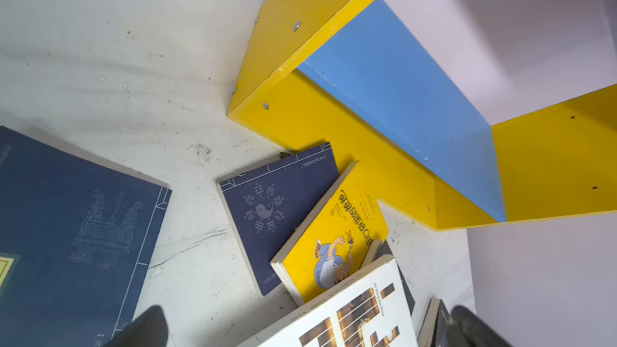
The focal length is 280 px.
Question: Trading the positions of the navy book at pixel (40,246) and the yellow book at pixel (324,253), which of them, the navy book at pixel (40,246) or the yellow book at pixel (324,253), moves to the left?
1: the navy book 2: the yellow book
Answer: 2: the yellow book

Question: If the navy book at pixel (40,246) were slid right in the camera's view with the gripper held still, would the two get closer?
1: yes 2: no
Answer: 1: yes

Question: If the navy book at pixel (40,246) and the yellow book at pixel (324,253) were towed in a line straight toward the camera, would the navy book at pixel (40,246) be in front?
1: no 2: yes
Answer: 2: yes

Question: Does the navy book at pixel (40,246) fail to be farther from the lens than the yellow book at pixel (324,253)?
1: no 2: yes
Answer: 2: yes

